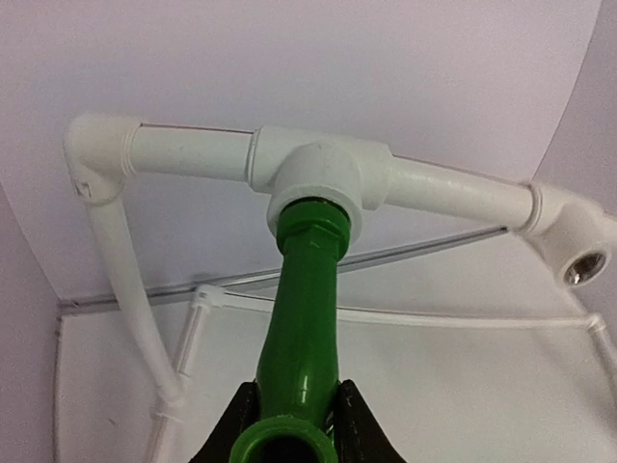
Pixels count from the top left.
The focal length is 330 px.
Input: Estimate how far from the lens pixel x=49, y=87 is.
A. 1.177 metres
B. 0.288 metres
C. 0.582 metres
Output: B.
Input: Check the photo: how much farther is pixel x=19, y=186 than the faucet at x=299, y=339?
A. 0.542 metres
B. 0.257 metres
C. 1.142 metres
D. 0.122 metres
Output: B.
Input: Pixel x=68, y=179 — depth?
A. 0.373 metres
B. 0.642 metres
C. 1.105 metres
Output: A.
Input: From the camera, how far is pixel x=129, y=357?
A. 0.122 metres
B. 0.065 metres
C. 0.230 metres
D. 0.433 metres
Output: D.
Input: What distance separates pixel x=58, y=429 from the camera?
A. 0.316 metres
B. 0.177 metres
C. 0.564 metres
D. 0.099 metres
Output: A.
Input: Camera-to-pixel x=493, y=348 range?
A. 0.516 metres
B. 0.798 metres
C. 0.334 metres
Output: A.
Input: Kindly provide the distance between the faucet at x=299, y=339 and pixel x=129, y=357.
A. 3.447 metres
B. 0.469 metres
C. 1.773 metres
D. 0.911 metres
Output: B.
